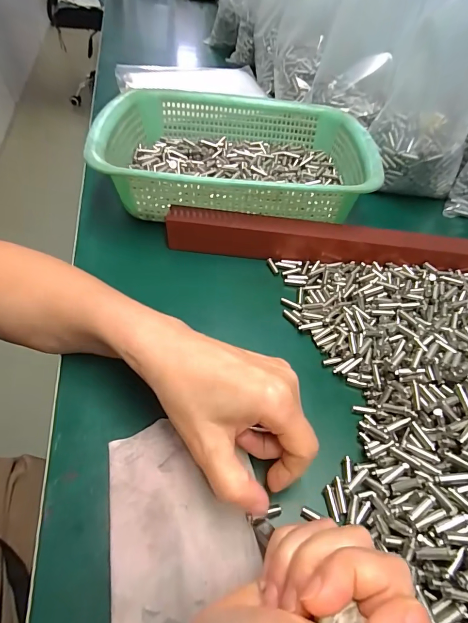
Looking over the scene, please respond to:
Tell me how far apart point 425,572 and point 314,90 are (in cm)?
55.2

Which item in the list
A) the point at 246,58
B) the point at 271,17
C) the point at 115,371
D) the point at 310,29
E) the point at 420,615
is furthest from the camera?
the point at 246,58

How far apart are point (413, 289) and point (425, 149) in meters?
0.209

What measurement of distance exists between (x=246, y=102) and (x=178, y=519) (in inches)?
18.84

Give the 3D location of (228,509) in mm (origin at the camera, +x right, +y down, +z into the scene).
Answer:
(-2, 121, 218)

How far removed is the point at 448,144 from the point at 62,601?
536 millimetres

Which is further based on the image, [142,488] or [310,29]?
[310,29]

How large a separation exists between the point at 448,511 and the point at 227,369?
5.85 inches

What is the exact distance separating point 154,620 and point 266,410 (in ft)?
0.389

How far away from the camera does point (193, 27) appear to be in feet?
4.047

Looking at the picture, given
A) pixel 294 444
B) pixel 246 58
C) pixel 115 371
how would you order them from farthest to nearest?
pixel 246 58 → pixel 115 371 → pixel 294 444

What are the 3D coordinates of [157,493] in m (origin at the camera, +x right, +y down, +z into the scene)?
(-0.045, 0.111, 0.223)

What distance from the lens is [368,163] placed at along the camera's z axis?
366 millimetres

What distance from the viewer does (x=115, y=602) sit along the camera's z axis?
189mm

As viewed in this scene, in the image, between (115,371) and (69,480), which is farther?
(115,371)

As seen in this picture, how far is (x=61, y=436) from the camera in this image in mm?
247

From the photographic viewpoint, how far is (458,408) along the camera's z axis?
223 millimetres

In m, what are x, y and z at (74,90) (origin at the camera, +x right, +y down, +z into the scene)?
(-1.011, -1.434, 2.357)

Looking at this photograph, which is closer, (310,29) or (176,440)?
(176,440)

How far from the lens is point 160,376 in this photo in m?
0.204

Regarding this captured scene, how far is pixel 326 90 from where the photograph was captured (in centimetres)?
47.9

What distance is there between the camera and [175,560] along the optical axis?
0.658ft

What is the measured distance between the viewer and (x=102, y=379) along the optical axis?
27.5 cm
